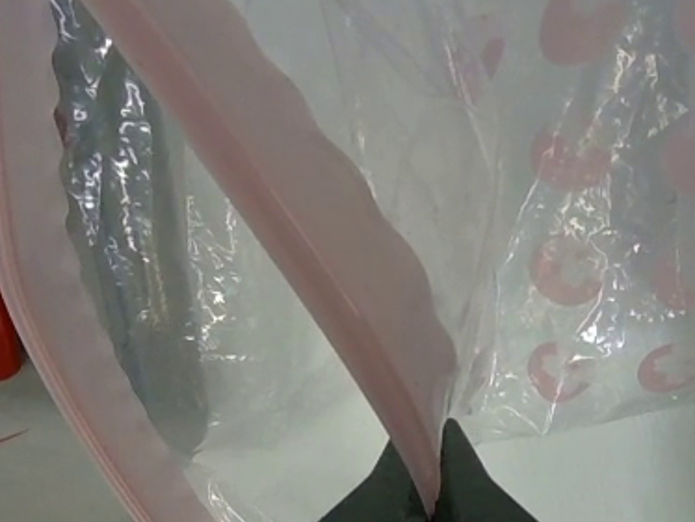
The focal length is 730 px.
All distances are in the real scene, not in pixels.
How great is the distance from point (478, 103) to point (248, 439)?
0.23m

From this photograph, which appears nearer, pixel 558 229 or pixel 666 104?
pixel 666 104

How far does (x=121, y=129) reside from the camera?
1.231ft

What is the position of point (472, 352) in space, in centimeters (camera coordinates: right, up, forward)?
(5.9, -4.3, 33.9)

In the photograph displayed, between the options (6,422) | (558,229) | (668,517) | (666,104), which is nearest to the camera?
(666,104)

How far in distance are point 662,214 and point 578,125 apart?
0.05 meters

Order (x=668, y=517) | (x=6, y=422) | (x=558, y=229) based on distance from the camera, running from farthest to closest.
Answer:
(x=6, y=422) → (x=668, y=517) → (x=558, y=229)

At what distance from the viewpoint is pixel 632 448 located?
1.082 ft

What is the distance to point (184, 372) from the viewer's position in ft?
1.35

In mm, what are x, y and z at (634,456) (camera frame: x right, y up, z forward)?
(138, -94, 330)

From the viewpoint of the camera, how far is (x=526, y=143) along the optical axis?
30.7 cm

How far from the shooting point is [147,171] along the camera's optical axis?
14.91 inches

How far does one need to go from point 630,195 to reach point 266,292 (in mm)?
188

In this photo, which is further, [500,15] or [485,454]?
[485,454]

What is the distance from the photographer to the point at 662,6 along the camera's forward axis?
275mm

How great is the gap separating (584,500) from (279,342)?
0.584 feet

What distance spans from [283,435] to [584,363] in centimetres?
17.4

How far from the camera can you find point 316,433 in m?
0.40

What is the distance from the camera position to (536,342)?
32.8 centimetres

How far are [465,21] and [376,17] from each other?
0.04 m

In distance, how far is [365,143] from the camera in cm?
33.3

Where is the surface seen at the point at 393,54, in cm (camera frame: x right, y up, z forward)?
(2.0, 8.7, 31.8)

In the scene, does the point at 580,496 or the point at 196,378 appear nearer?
the point at 580,496
